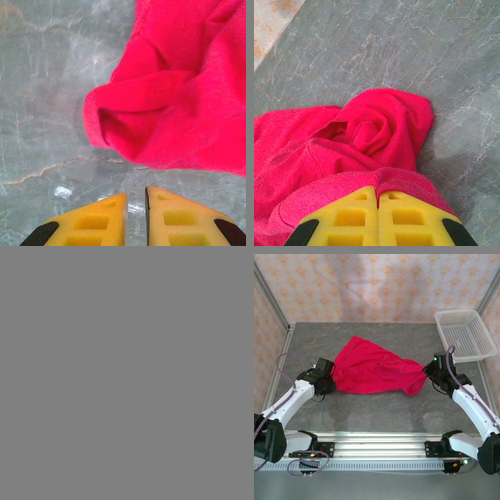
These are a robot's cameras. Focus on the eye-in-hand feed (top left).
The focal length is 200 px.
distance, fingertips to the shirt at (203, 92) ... 0.062 metres.
